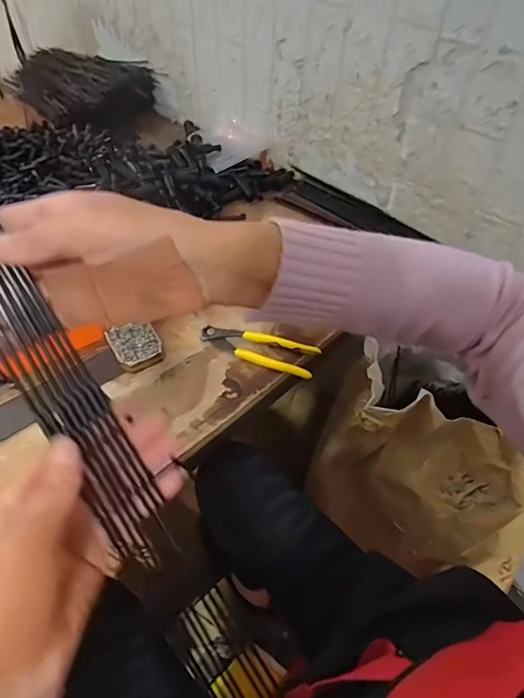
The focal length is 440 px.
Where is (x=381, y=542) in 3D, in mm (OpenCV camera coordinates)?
(202, 327, 745)

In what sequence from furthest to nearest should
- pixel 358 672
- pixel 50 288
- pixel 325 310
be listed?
pixel 358 672 → pixel 325 310 → pixel 50 288

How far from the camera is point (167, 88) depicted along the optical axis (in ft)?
3.369

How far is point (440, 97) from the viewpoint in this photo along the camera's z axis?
0.610 metres

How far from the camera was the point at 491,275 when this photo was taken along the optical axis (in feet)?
1.009

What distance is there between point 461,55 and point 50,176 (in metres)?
0.643

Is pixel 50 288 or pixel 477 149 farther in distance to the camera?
pixel 477 149

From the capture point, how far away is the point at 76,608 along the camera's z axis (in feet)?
0.777

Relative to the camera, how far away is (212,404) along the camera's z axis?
0.551m

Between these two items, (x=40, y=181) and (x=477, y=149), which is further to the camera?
(x=40, y=181)

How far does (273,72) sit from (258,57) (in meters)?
0.039

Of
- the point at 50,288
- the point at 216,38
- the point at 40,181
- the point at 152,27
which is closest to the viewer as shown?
the point at 50,288

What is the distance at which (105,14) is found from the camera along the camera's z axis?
3.427 ft

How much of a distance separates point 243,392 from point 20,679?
1.259ft

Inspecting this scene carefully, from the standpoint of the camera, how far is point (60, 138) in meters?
0.793

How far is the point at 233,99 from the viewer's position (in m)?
0.880

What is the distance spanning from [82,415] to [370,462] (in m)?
0.535

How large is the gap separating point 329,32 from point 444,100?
223 mm

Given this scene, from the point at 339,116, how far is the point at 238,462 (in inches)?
23.27

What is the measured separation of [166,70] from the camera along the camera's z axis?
99.9cm

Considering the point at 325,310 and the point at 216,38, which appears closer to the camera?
the point at 325,310

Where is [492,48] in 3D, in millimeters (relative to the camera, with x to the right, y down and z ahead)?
(291, -379, 555)

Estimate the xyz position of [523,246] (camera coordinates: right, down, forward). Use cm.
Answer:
(38.0, -14.9, 64.0)
